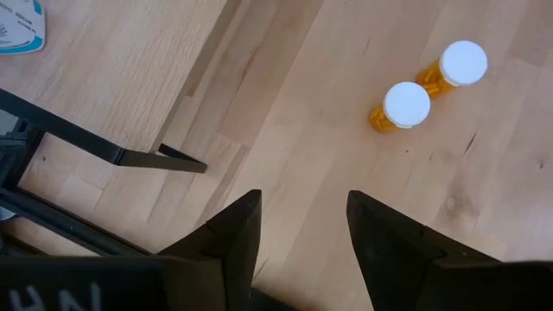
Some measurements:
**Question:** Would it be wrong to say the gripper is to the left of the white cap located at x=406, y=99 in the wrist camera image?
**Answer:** no

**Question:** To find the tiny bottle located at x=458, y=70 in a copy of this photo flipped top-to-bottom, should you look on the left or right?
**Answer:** right

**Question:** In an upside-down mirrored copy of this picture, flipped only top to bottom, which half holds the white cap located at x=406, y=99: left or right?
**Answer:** right

